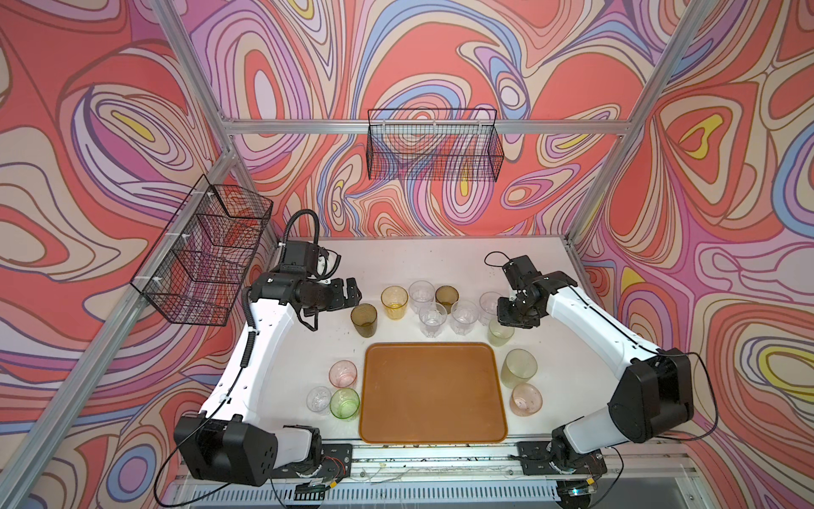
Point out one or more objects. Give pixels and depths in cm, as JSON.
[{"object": "clear glass", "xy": [464, 314], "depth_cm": 96.9}, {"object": "small clear glass", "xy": [319, 398], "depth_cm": 81.6}, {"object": "clear glass", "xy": [432, 315], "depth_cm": 97.8}, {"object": "brown plastic tray", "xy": [414, 392], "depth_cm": 85.5}, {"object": "clear glass", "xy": [421, 293], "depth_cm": 103.9}, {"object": "brown glass back", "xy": [447, 295], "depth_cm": 99.3}]
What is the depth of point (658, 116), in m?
0.84
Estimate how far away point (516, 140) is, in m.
0.98
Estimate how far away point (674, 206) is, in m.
0.78
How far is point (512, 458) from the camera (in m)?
0.76
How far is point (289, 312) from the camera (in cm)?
50.2
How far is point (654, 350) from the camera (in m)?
0.46
